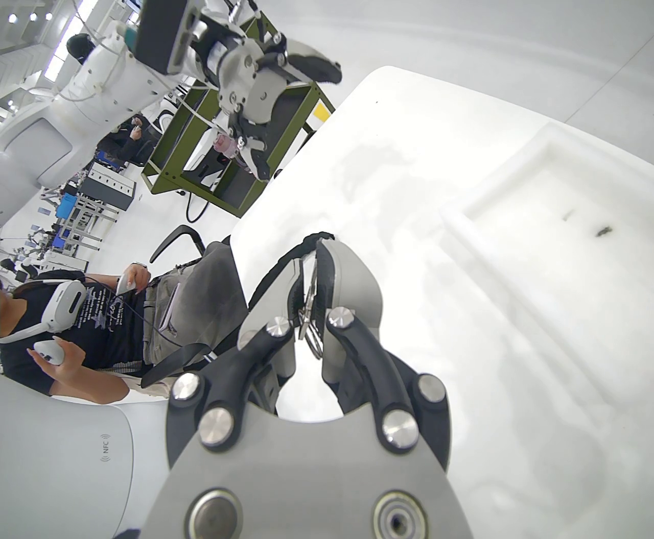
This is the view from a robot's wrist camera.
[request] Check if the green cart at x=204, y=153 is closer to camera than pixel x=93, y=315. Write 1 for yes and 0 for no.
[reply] 0
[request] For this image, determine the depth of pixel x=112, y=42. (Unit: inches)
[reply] 10.3 inches
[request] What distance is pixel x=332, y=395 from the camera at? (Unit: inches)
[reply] 14.6 inches
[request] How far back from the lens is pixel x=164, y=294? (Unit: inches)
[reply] 33.0 inches
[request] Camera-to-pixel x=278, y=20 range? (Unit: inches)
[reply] 119.8 inches
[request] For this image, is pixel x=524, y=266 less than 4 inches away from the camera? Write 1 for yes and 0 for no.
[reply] 0
